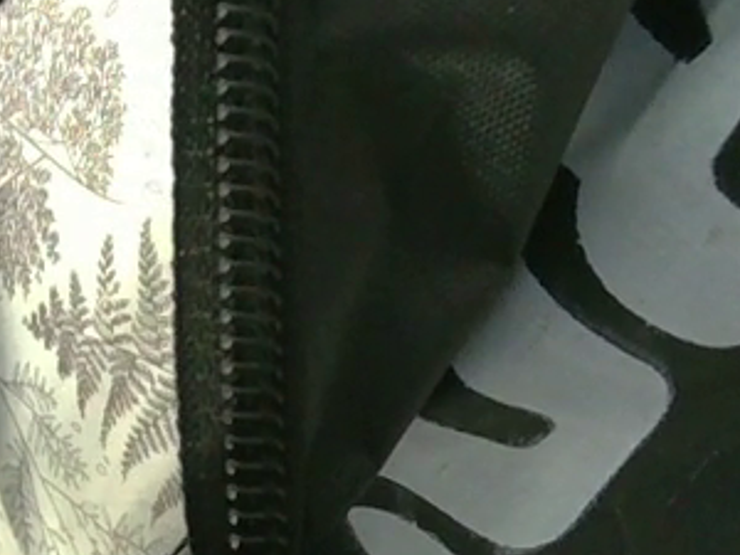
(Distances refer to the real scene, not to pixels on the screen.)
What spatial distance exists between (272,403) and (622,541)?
155 millimetres

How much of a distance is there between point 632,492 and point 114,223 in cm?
17.9

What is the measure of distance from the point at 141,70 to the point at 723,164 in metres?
0.18

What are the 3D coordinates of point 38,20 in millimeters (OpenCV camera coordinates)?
(-105, -80, 334)

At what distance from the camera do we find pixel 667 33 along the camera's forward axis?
0.657 feet

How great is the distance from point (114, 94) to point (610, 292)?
0.571 ft

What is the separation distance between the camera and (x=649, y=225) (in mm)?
204

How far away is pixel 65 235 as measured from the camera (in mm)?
336

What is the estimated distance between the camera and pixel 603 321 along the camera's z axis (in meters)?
0.21

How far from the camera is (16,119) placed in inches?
13.59

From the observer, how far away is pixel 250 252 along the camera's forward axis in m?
0.08

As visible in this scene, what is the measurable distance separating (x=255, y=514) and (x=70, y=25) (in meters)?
0.27

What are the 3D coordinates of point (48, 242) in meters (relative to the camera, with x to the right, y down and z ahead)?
(-0.105, -0.011, 0.342)

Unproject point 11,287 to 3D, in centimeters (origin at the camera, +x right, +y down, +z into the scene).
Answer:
(-12.3, 0.3, 35.6)

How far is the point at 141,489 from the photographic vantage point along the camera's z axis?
1.078ft

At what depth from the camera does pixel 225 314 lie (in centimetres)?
8.3

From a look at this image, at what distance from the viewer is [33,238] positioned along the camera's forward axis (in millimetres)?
346
